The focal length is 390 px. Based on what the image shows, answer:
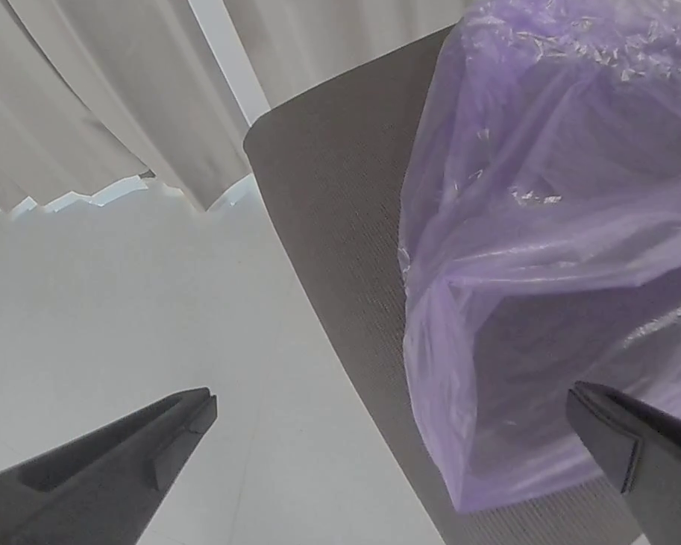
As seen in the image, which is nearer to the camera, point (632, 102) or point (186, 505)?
point (632, 102)

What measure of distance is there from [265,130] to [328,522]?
0.537 m

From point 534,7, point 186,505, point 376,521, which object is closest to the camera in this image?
point 534,7

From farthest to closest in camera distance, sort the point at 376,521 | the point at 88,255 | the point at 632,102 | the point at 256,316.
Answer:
the point at 88,255
the point at 256,316
the point at 376,521
the point at 632,102

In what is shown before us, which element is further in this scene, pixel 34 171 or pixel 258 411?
pixel 34 171

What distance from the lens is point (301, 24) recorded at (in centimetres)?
48.8

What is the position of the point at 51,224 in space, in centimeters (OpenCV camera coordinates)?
(-98.6, -12.5, 114.9)

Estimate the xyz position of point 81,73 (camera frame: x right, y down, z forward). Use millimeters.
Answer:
(-559, -392, 665)

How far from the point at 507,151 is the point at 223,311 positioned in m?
0.687

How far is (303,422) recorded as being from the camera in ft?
2.043

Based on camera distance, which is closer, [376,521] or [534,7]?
[534,7]

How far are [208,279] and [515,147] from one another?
75.1cm

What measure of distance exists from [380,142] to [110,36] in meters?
0.626

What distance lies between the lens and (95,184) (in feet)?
3.604

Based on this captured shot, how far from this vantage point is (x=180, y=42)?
585 mm

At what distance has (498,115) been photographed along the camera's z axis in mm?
203

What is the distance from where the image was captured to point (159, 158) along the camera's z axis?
2.522ft

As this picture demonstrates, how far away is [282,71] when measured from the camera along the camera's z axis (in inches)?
24.17

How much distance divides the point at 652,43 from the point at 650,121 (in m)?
0.072

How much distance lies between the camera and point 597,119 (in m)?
0.196

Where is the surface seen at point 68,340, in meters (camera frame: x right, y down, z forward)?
(-0.663, 0.185, 0.855)

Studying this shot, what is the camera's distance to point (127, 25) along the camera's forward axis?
0.559m

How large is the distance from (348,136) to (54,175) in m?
1.261
